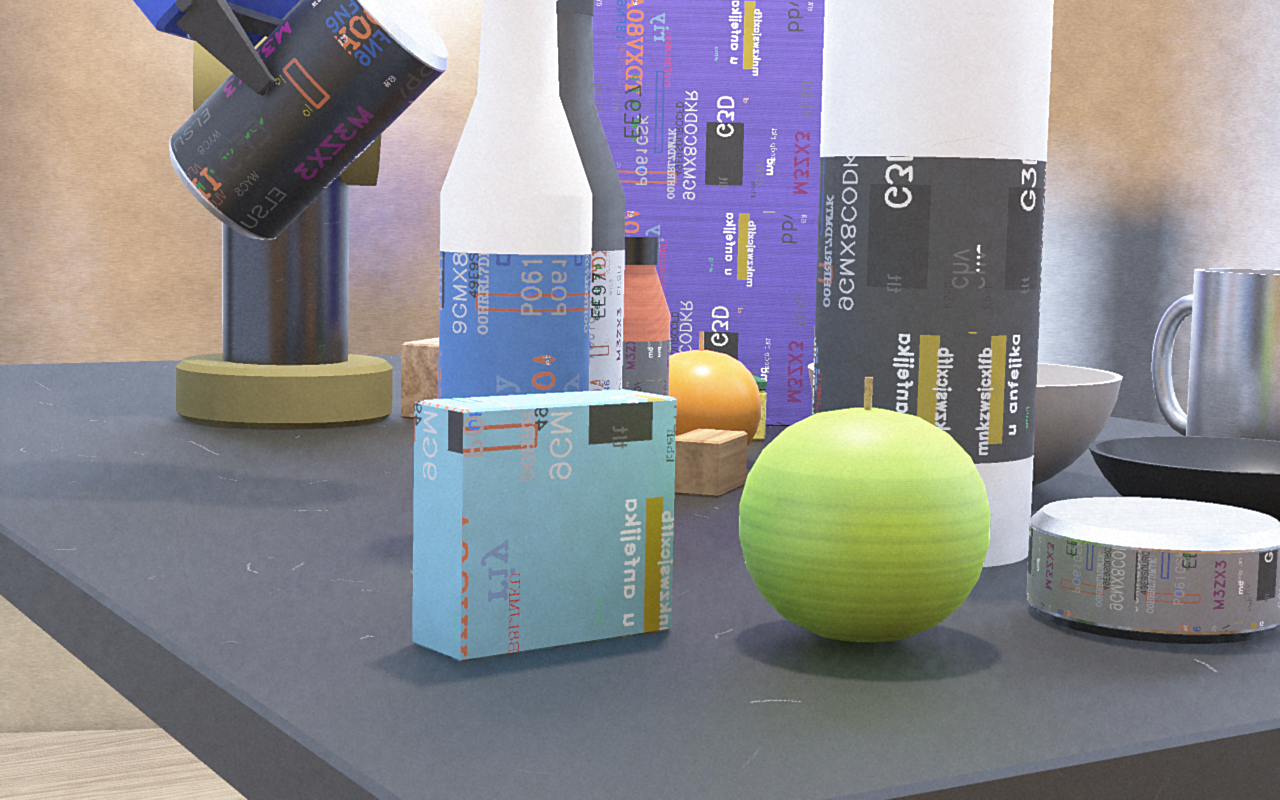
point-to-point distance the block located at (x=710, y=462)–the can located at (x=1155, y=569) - 310 millimetres
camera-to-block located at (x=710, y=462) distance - 879 millimetres
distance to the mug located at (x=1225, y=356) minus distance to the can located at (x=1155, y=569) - 309 millimetres
